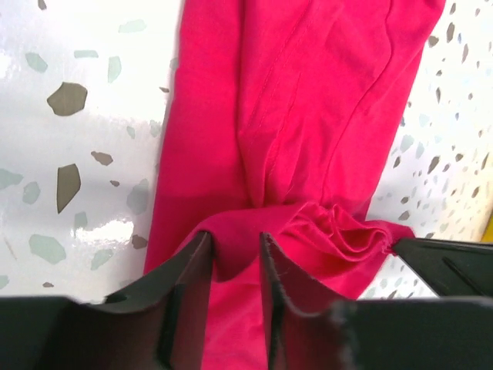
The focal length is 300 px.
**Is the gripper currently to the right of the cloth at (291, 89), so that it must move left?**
nope

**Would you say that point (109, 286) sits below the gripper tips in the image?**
yep

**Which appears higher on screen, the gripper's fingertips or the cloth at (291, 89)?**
the cloth at (291, 89)

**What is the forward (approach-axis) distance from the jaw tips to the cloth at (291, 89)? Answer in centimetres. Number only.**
9.7

